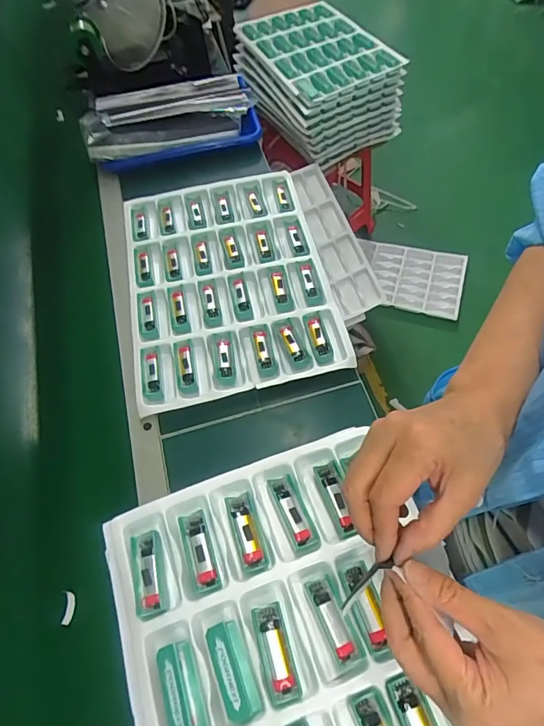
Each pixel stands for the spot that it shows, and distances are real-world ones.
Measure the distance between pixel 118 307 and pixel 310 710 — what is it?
597 mm

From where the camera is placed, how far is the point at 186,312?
72.6 cm

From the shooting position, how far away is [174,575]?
1.508 feet

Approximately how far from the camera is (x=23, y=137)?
125.4 cm

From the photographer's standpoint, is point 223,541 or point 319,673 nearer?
point 319,673

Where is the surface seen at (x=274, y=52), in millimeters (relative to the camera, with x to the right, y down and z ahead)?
(8, -814, 1259)

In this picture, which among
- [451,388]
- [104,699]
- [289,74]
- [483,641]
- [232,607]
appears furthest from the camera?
[289,74]

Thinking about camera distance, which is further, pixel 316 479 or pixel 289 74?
pixel 289 74

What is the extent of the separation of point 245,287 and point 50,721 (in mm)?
837

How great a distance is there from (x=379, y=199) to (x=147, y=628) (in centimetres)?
180.7

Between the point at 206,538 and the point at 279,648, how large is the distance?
0.416 feet

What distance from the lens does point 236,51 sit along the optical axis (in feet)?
4.494

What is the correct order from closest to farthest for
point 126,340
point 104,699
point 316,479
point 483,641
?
1. point 483,641
2. point 316,479
3. point 126,340
4. point 104,699

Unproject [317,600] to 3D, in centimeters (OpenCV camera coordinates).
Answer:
(4.4, 23.0, 42.7)

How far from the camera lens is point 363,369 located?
4.800ft

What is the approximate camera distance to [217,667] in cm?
40.2

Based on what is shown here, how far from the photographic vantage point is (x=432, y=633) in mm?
245

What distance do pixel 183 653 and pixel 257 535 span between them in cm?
12.7

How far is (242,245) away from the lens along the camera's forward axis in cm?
79.9

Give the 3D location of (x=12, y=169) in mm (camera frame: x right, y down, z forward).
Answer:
(-716, -530, 1326)

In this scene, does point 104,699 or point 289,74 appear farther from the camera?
point 289,74

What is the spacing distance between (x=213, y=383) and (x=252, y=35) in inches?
45.25

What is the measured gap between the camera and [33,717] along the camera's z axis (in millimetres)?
777
